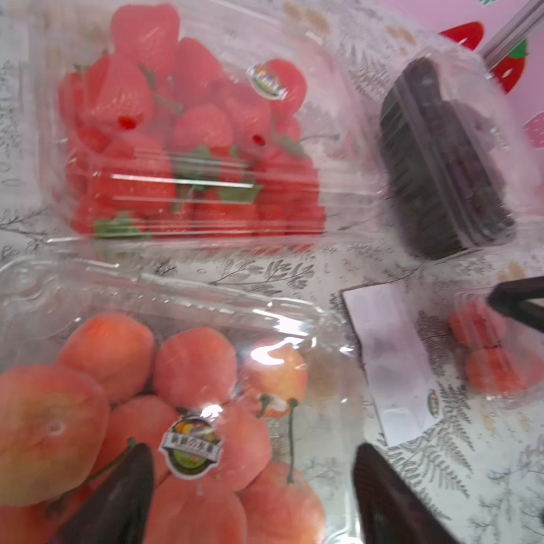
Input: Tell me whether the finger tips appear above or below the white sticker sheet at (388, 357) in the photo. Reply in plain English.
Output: In the photo, the finger tips are below the white sticker sheet at (388, 357).
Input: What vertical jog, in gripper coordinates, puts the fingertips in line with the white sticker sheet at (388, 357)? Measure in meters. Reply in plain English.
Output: Shift 0.076 meters down.
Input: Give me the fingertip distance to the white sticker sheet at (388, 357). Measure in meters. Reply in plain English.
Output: It measures 0.188 meters.
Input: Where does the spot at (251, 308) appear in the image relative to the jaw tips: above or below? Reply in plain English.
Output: The spot at (251, 308) appears above the jaw tips in the image.
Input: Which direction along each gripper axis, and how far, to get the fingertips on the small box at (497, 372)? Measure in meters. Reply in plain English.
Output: You'd move 0.206 meters right, 0.094 meters down and 0.137 meters forward.
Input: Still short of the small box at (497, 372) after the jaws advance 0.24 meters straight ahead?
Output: Nope.
